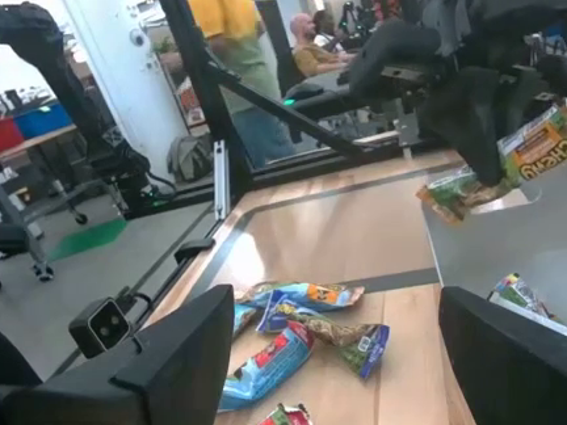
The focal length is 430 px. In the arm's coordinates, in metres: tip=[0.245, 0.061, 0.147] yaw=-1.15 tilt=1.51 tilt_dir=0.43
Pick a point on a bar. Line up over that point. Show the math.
Bar: at (517, 295)
Where the gripper would land: below the picture
Gap right in the picture ≈ 0.111 m
Gap up in the picture ≈ 0.161 m
Picture right, in the arm's axes = (cos(yaw), sin(yaw)) = (cos(-1.15), sin(-1.15)) = (0.408, -0.913)
Picture up, in the arm's axes = (-sin(yaw), cos(yaw)) = (0.913, 0.408)
Move = gap right * picture right + gap up * picture up = 0.111 * (0.408, -0.913) + 0.161 * (0.913, 0.408) = (0.192, -0.036) m
New position = tip + move = (0.245, 0.061) + (0.192, -0.036) = (0.437, 0.025) m
Length of the move = sqrt(0.192^2 + (-0.036)^2) = 0.195 m
Lined up before the move (within 0.02 m)? 0.195 >= 0.02, so no
